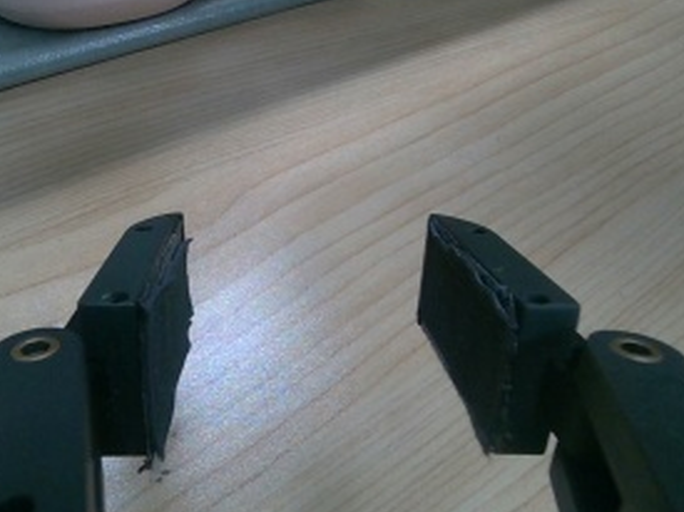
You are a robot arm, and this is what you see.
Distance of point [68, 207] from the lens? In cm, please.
14.7 cm
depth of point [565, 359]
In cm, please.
8.2 cm
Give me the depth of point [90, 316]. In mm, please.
72 mm
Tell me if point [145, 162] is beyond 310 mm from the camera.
no
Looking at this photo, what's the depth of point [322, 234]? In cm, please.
16.8 cm
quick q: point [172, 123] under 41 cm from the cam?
yes
